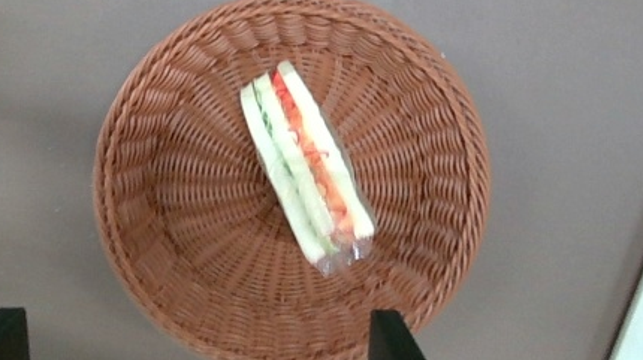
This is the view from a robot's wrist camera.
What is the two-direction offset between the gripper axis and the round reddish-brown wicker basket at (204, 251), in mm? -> Move the gripper 21mm left and 100mm down.
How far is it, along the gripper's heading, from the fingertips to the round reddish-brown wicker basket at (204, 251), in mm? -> That'd be 309mm.
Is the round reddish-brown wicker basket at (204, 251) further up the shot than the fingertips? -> Yes.
